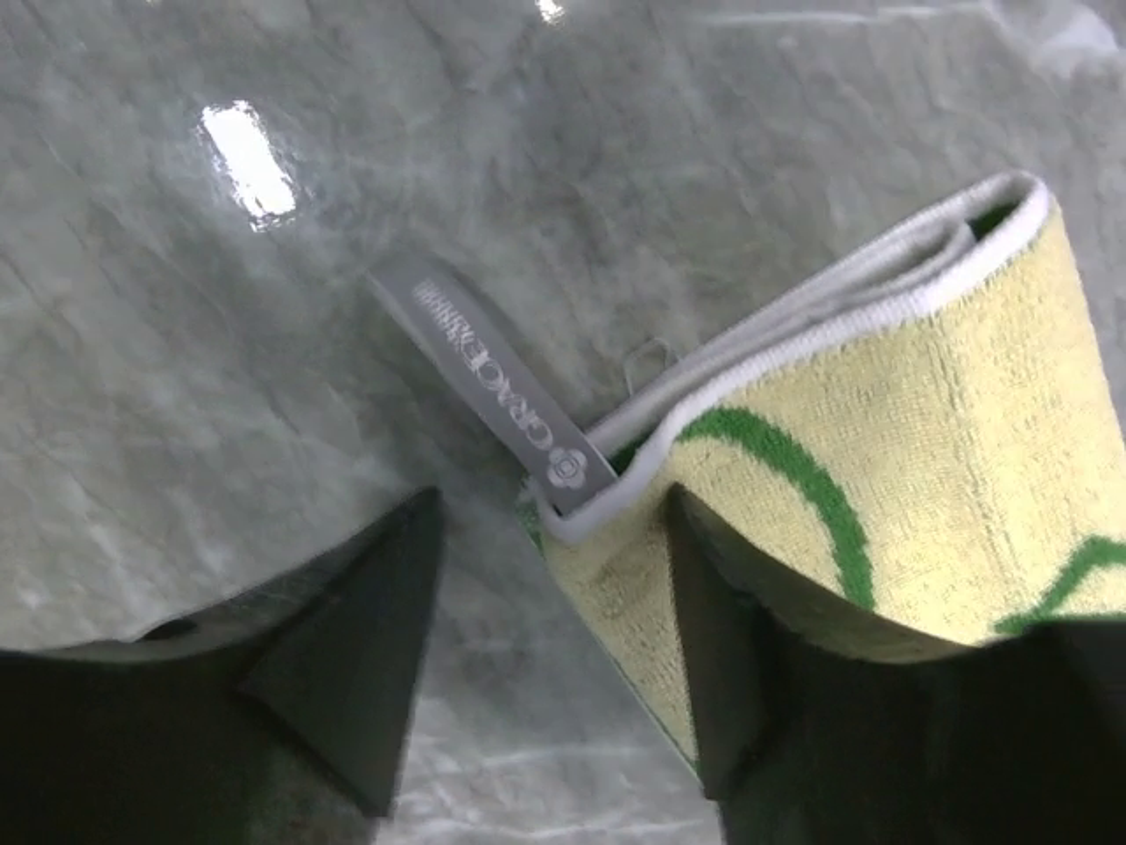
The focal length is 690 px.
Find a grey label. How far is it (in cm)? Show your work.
Pixel: (424, 298)
Endpoints: (393, 260), (592, 495)
Size in pixels = √((592 - 393)² + (495 - 260)²) = 308 px
Actual size ≈ 6.0 cm
Distance = focal length · actual size / size in pixels = 690 · 6.0 / 308 = 13.4 cm
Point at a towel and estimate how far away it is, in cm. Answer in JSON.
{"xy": [901, 430], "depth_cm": 13.8}
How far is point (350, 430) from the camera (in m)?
0.14
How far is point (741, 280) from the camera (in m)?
0.15
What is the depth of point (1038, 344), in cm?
13.5
